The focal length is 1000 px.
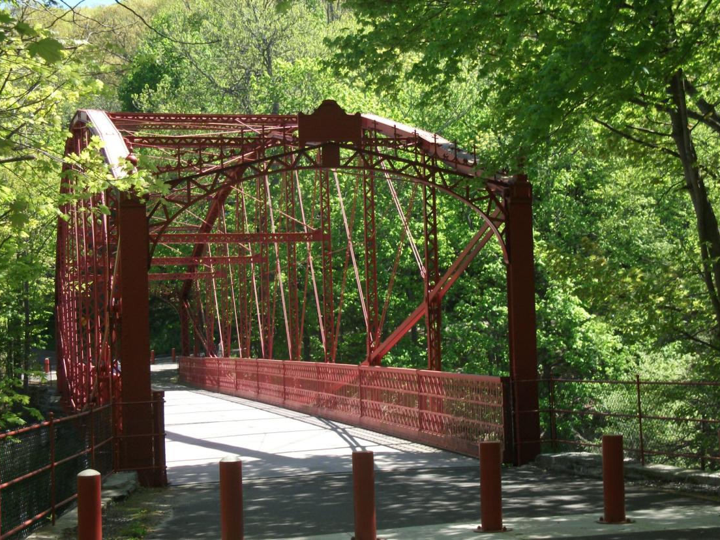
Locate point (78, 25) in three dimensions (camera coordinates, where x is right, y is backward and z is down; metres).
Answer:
(-2.67, -9.52, -2.32)

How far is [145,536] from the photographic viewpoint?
32.7ft

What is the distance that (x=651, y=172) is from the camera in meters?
24.7

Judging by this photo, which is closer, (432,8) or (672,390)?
(432,8)

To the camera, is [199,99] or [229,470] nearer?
[229,470]

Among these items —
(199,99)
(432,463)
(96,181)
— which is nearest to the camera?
(96,181)

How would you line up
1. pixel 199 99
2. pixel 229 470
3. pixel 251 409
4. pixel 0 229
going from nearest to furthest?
pixel 229 470
pixel 0 229
pixel 251 409
pixel 199 99

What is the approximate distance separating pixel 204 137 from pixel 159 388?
21.6 m

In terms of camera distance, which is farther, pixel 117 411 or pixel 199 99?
pixel 199 99

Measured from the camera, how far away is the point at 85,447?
12455 millimetres

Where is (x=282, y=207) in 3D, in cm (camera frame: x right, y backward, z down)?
(-297, -3828, -238)

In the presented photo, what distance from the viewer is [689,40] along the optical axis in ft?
37.4

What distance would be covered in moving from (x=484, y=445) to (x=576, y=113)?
575 cm

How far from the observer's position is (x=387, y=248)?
39.6 meters

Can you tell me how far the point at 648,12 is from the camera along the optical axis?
10.5 metres

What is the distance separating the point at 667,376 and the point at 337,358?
53.9 feet

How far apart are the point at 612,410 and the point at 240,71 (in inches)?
1251

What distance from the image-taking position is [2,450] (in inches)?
354

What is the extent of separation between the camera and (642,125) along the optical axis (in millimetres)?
17684

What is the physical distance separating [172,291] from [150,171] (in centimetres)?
4403

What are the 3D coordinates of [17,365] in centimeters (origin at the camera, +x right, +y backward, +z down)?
(-1094, -3204, 305)

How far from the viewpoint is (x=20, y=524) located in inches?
380

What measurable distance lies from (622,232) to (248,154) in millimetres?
20869
